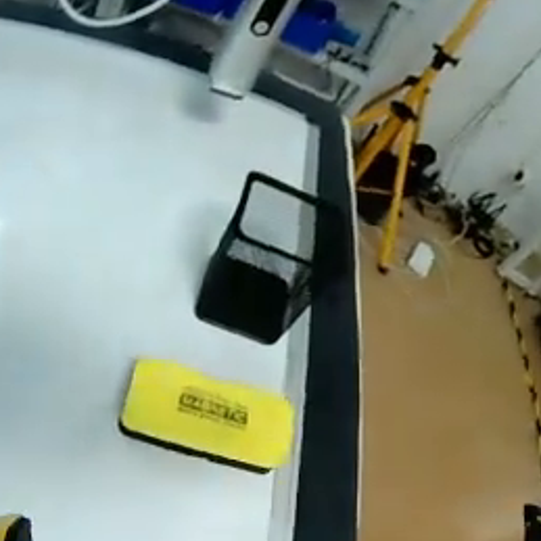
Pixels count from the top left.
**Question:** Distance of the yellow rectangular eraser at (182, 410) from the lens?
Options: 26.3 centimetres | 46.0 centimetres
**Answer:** 26.3 centimetres

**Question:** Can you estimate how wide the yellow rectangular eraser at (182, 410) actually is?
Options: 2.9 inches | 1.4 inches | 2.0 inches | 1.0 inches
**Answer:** 2.0 inches

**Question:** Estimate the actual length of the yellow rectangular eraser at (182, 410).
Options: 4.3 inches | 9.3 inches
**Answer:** 4.3 inches

